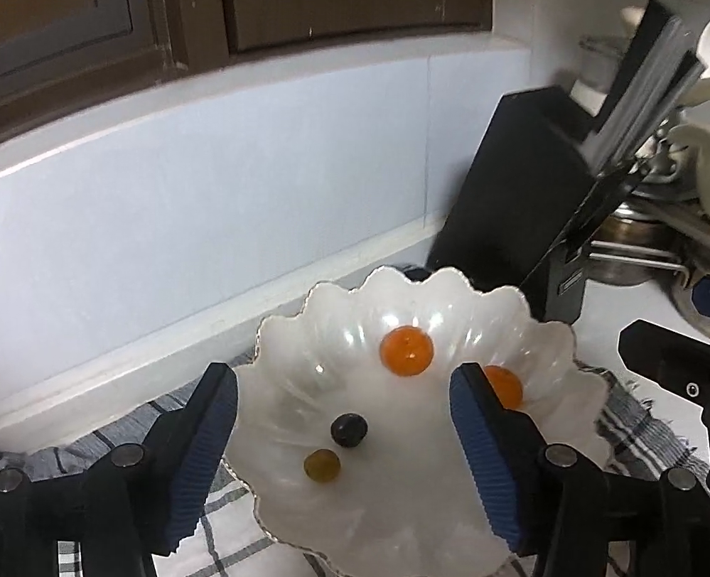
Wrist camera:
The scene depth at the spot at pixel column 518, row 306 is 37 cm.
Between the spot at pixel column 562, row 69 and the spot at pixel column 327, row 366, the one that lies farther from the camera is the spot at pixel column 562, row 69.
From the viewpoint of this photo, the spot at pixel column 667, row 72 is 22 cm away.
In this image, the depth of the spot at pixel column 448, row 231 is roughly 44 cm.
In the real scene, the spot at pixel column 667, row 72 and the spot at pixel column 562, row 69 are separated by 32 cm, point to point.
The direct distance between the spot at pixel column 247, row 181 and the spot at pixel column 327, row 366 works out to 17 cm.
